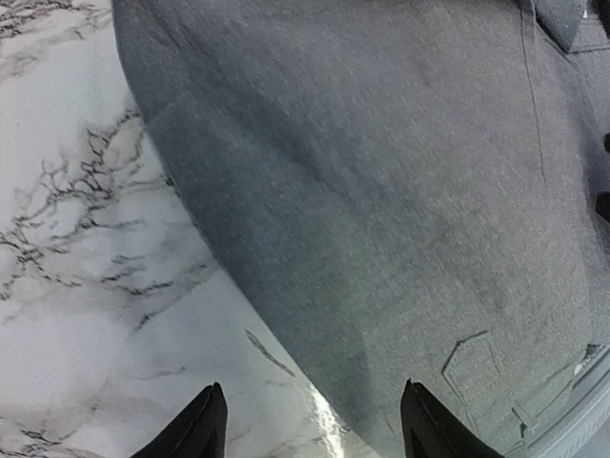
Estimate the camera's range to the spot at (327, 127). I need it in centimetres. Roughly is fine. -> ~12 centimetres
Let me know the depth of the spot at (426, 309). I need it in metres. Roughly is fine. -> ~0.14 metres
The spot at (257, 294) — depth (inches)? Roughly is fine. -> ~5 inches
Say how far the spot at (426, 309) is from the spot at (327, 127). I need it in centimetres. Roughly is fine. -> ~9 centimetres
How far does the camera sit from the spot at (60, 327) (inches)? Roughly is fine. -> ~4 inches
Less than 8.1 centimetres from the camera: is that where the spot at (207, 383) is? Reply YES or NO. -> NO
